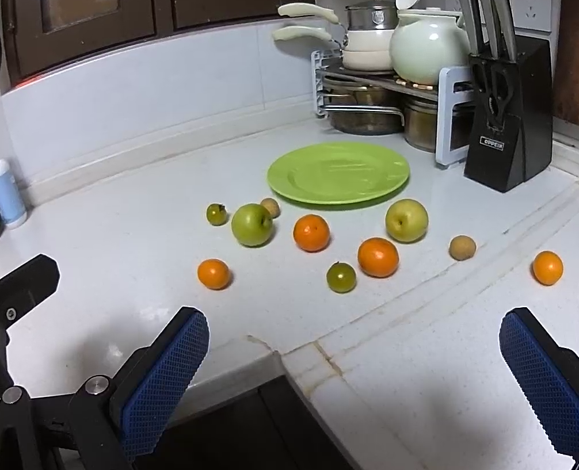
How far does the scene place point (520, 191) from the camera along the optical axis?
1.487 feet

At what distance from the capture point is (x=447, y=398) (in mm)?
230

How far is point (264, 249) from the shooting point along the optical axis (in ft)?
1.38

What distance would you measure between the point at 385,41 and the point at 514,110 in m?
0.32

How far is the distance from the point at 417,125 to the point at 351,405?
0.52 m

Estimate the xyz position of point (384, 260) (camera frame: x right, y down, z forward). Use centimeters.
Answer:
(9.2, 2.5, 33.6)

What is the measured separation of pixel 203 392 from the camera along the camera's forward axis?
0.28 meters

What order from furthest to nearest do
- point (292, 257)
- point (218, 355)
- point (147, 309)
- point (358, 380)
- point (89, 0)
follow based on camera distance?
1. point (89, 0)
2. point (292, 257)
3. point (147, 309)
4. point (218, 355)
5. point (358, 380)

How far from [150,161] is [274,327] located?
54.3 cm

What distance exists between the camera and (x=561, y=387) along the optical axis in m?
0.06

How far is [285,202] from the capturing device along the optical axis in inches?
19.93

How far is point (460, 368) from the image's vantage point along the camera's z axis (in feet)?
0.81

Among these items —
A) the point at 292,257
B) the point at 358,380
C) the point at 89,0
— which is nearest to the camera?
the point at 358,380

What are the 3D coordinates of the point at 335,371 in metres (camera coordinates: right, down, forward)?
(0.034, 0.111, 0.272)

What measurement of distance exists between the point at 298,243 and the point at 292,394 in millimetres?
170

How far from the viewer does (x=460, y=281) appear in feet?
1.08

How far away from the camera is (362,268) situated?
0.35 m

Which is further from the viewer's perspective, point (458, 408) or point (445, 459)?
point (458, 408)

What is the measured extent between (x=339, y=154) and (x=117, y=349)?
47.4 centimetres

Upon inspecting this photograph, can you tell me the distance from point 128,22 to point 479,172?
0.76 metres

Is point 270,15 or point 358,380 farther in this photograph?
point 270,15

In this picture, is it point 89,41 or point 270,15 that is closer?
point 89,41

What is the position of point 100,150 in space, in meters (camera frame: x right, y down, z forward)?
(-0.414, -0.167, 0.670)
